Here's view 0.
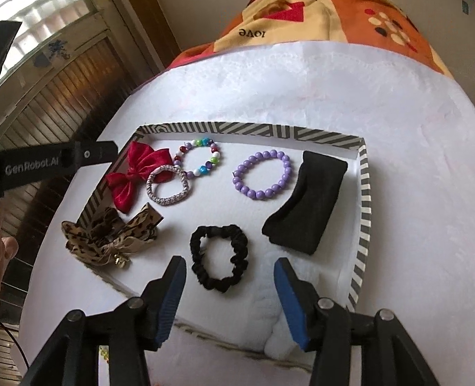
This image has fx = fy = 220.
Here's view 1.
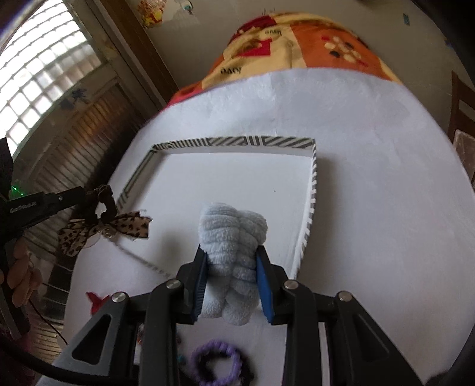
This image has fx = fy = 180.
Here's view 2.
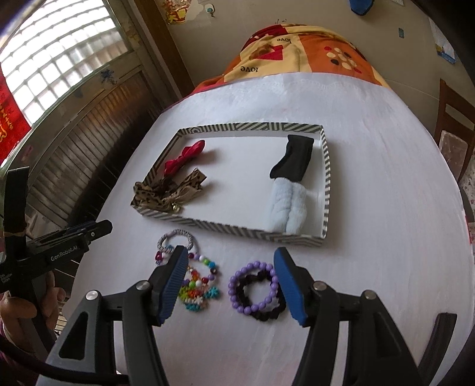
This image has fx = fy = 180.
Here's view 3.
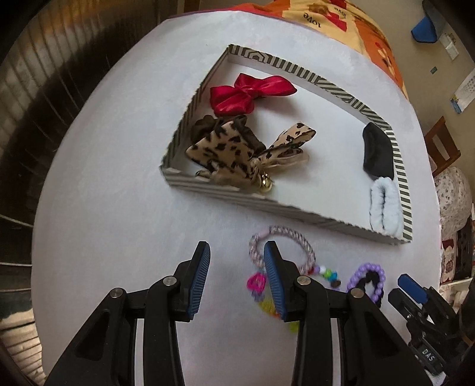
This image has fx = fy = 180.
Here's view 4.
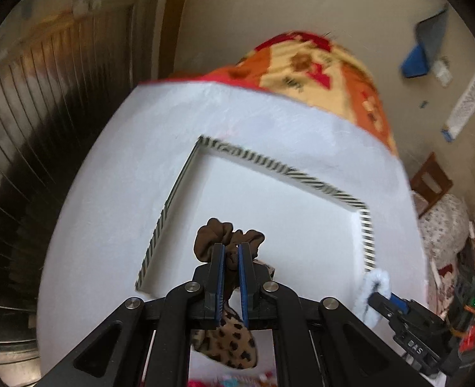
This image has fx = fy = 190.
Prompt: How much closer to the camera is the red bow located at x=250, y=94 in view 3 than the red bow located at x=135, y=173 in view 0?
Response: 9.2 cm.

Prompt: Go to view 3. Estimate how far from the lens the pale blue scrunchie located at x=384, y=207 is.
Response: Approximately 18.1 cm.

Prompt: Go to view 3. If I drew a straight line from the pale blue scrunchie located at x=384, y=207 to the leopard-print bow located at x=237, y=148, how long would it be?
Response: Approximately 20.6 cm.

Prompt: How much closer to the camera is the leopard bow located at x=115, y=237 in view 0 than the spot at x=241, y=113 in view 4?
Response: 11.0 cm.

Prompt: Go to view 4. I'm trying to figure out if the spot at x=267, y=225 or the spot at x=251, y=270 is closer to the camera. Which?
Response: The spot at x=251, y=270.

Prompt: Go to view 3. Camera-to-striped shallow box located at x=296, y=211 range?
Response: Approximately 14.7 cm.

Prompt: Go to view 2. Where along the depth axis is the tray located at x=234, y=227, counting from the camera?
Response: Approximately 23.0 cm.

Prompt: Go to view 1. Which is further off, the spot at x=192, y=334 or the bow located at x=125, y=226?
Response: The bow located at x=125, y=226.

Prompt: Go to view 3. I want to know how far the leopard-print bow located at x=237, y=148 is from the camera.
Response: Approximately 11.9 cm.

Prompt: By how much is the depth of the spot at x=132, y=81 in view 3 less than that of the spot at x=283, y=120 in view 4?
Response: 16.9 cm.

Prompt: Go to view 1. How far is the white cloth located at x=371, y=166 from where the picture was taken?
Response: Approximately 21.1 cm.

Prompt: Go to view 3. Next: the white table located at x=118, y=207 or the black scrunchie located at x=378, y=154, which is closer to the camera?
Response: The white table.

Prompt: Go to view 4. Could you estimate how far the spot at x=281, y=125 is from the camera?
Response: Approximately 34.8 cm.

